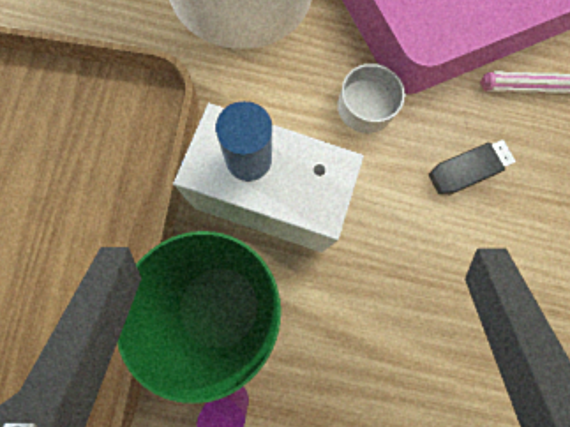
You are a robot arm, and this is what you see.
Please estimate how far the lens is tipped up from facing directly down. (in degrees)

11

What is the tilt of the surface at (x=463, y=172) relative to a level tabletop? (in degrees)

0

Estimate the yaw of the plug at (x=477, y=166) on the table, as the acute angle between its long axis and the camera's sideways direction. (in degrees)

23

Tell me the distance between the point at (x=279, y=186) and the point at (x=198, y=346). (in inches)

3

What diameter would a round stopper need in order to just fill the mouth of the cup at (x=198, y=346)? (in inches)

2

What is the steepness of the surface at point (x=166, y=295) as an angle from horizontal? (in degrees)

78

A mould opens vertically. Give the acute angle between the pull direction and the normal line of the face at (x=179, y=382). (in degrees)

84

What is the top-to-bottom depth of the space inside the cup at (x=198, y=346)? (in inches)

2

